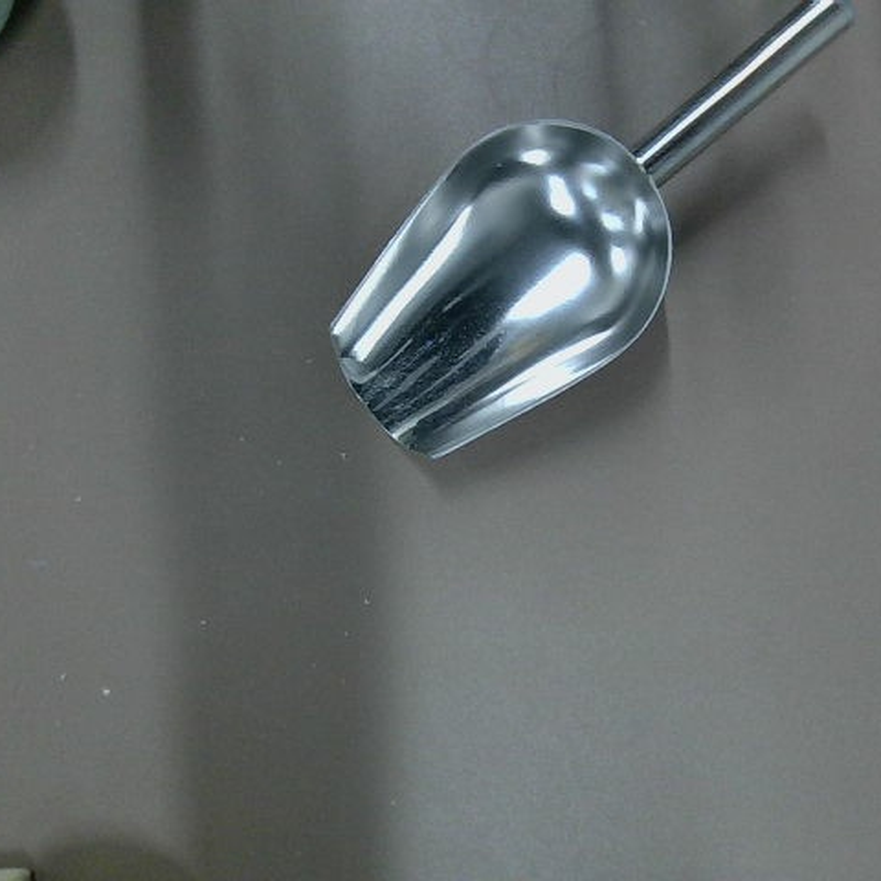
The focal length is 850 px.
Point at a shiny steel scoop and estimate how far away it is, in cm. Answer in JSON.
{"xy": [525, 270], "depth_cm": 33.3}
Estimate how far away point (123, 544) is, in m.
0.360
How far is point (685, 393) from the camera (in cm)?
35.9
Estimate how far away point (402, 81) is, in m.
0.360
